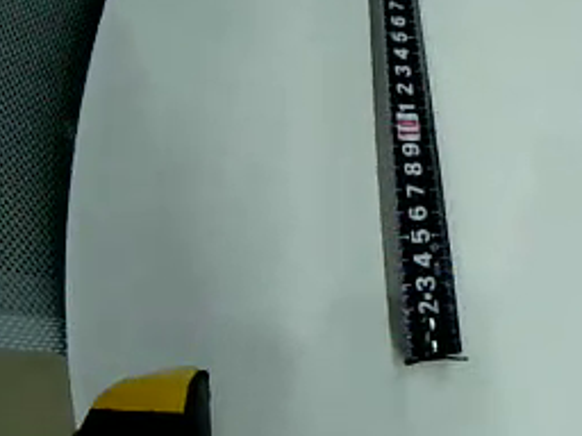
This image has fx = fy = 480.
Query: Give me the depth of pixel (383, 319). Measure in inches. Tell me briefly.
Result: The z-distance from the camera to pixel (383, 319) is 8.0 inches.
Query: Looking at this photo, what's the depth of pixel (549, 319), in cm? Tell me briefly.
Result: Along the camera's viewing axis, pixel (549, 319) is 18.7 centimetres out.
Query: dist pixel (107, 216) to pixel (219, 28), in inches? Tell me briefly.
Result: Between pixel (107, 216) and pixel (219, 28), the distance is 4.6 inches.
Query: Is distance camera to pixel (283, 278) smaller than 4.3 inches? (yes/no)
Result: no
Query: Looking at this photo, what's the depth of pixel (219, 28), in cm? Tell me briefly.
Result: Pixel (219, 28) appears at a camera distance of 25.2 centimetres.
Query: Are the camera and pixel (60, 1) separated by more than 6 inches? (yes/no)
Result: yes
